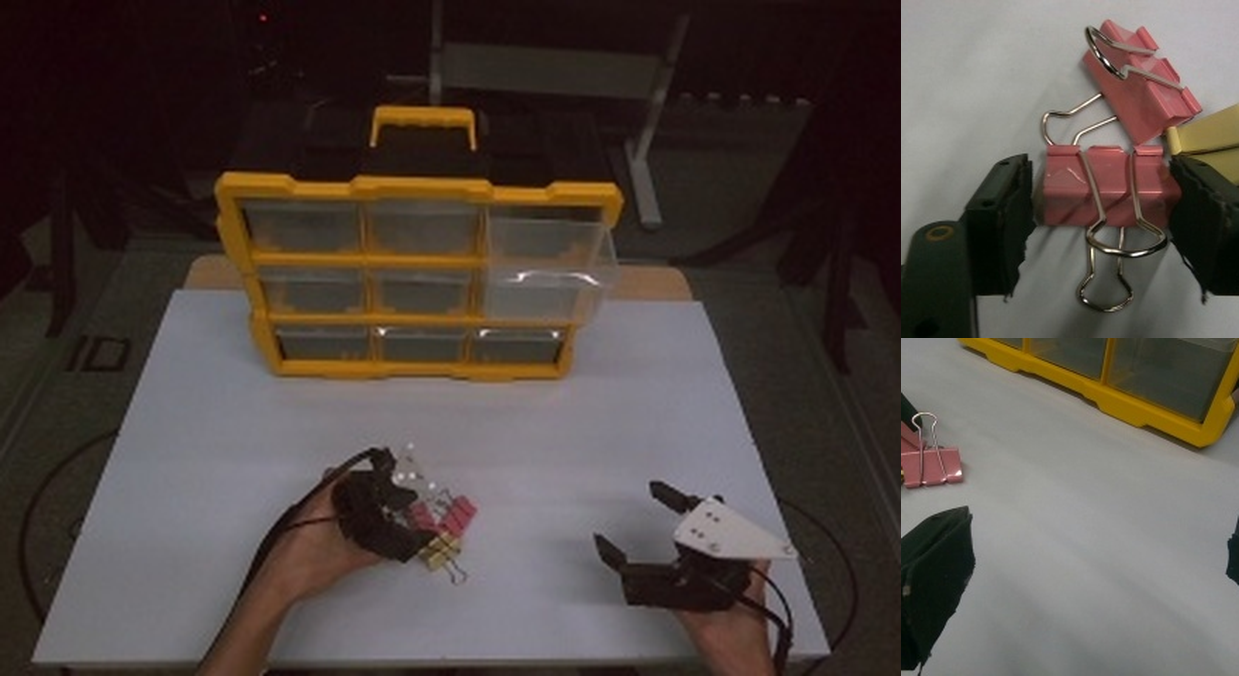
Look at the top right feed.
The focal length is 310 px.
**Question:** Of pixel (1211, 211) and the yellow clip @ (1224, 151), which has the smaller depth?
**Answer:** Pixel (1211, 211).

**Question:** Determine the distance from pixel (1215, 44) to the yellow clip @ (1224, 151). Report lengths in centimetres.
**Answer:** 5.6 centimetres.

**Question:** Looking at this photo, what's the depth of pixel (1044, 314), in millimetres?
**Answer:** 104 millimetres.

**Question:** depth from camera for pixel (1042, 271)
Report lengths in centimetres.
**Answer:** 10.7 centimetres.

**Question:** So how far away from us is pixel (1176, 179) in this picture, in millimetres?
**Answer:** 88 millimetres.

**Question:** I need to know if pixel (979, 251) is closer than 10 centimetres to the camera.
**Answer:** Yes.

